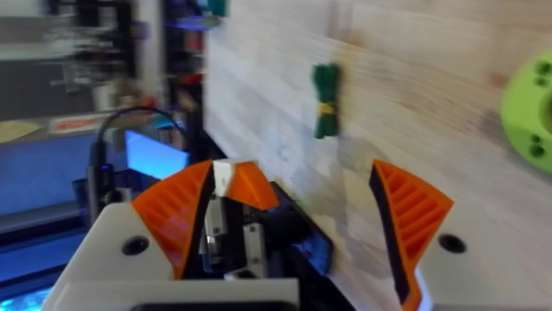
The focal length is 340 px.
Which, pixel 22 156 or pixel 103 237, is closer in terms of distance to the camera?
pixel 103 237

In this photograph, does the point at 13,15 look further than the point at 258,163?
Yes

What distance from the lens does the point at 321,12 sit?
0.46m

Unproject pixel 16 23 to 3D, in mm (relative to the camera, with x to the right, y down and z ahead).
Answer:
(-1888, -962, 2477)

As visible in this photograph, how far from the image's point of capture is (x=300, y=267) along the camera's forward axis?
61.9 cm

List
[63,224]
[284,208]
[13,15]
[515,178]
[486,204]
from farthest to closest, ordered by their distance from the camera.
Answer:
1. [63,224]
2. [13,15]
3. [284,208]
4. [486,204]
5. [515,178]

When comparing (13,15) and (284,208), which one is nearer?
(284,208)

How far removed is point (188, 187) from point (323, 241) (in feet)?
1.35

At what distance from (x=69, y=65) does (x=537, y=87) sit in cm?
306.3

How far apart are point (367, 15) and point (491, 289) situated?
0.35 metres

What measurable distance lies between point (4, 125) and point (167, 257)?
2.98 metres

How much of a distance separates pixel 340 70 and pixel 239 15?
0.35m

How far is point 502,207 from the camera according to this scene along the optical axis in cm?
28.5

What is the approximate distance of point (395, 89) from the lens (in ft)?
1.20

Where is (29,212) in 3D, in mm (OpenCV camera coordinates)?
(-1915, 441, 2675)

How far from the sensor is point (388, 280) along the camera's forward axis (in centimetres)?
42.7

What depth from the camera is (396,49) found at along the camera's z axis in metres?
0.35

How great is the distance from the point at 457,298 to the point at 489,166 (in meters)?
0.24

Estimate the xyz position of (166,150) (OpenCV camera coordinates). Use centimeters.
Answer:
(-39.8, -1.9, 123.1)

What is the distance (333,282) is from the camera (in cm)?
54.2

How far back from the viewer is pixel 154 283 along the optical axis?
3.92 inches

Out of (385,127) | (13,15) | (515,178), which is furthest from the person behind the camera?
(13,15)

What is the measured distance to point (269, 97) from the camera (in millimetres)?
628
